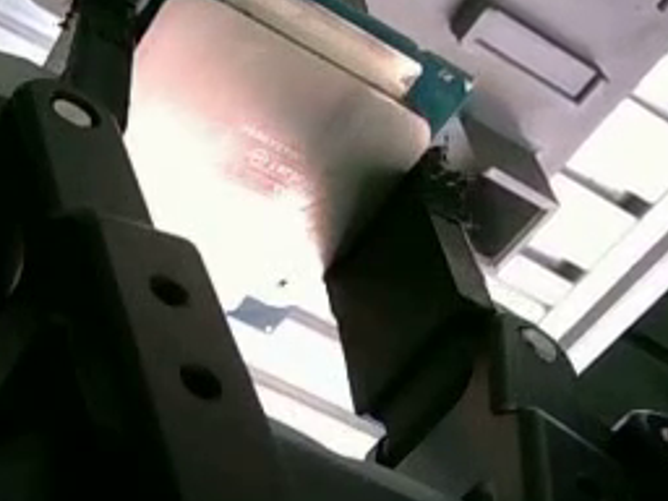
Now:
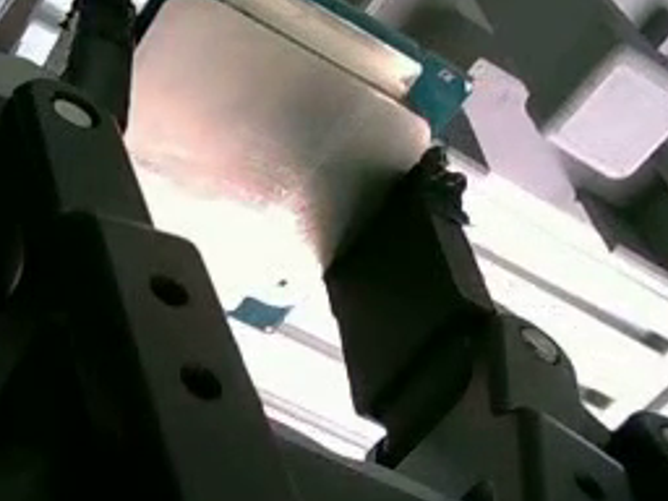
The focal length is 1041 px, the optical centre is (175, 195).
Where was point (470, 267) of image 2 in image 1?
on the gripper
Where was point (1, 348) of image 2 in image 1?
on the gripper
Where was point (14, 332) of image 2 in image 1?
on the gripper
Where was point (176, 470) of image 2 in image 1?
on the gripper
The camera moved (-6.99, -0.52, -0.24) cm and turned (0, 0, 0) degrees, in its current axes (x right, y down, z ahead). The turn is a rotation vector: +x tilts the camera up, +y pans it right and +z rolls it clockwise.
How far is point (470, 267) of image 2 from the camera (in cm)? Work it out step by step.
Match in image 1: it moves with the camera, so can't triangulate
Estimated depth ~ 13.4 cm
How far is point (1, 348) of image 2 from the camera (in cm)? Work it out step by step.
Match in image 1: it moves with the camera, so can't triangulate
Estimated depth ~ 9.4 cm
